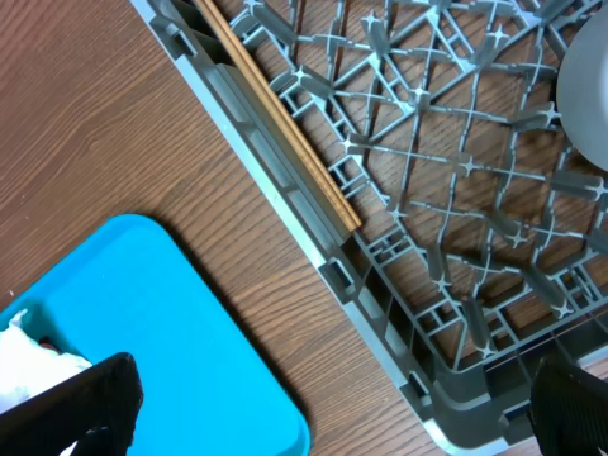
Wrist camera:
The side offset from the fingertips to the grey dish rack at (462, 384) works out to 10.1 cm to the right.
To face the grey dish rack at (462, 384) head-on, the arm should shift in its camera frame down.
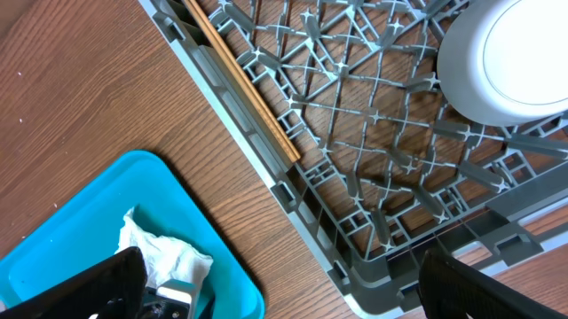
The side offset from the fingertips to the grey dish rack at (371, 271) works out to 10.0 cm to the right.
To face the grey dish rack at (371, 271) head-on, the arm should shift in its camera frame down.
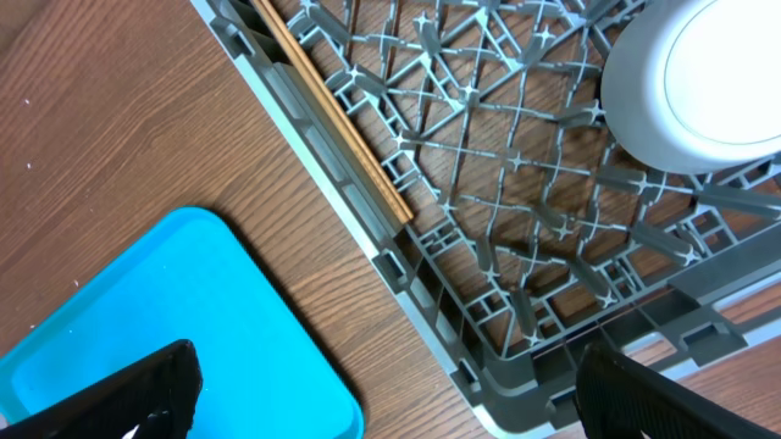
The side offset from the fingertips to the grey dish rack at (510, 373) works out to 10.0 cm to the right.
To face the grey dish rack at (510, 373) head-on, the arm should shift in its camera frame down.
